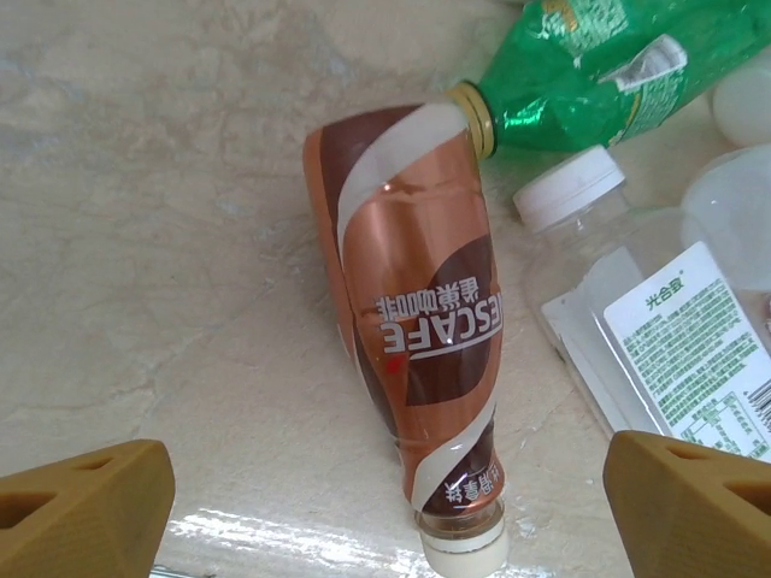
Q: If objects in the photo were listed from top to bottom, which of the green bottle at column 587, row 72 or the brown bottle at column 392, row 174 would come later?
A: the brown bottle
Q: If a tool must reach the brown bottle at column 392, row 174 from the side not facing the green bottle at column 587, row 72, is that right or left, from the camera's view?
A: left
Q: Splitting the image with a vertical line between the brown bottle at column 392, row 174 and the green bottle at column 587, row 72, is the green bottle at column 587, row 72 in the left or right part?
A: right
